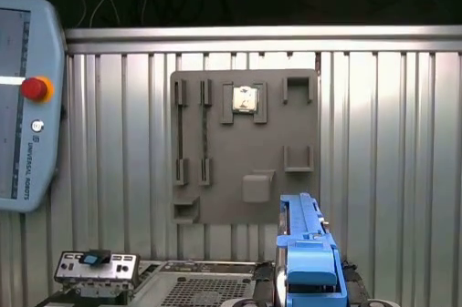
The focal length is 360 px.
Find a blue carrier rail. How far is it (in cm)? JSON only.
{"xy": [307, 269], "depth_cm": 12.4}
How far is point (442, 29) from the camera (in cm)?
50.0
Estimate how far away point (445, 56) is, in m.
0.502
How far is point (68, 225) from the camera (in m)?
0.533
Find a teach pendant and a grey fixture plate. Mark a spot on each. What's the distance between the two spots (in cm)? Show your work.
Teach pendant: pixel (13, 109), depth ≈ 49.4 cm
Grey fixture plate: pixel (246, 147), depth ≈ 50.9 cm
Gap in the image plane ≈ 32.5 cm
Depth gap = 50.9 - 49.4 = 1.5 cm
Total distance = √(gap in the image plane² + depth gap²) = √(32.5² + 1.5²) = 32.5 cm
